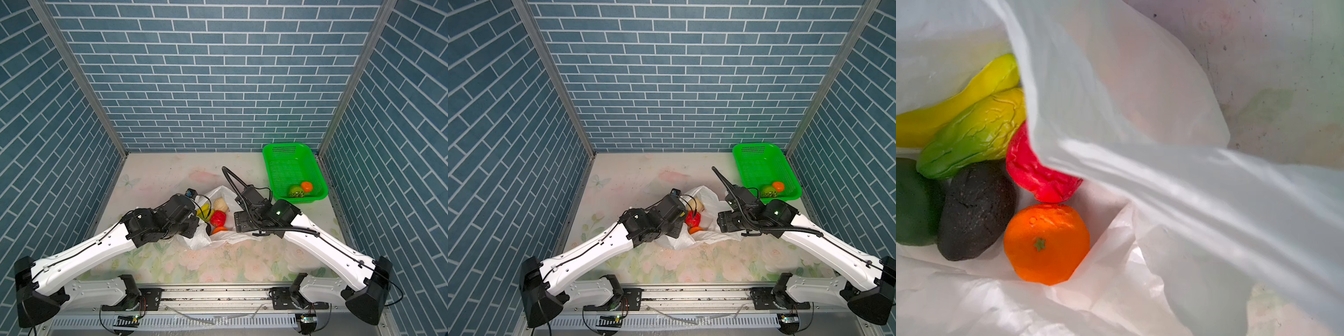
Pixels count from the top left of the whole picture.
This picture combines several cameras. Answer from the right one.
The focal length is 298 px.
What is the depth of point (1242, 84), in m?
0.279
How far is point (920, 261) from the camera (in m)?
0.308
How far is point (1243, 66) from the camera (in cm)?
28.0
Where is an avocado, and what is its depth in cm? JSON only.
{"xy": [977, 210], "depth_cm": 27.2}
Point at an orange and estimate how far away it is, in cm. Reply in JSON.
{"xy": [1046, 243], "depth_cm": 26.3}
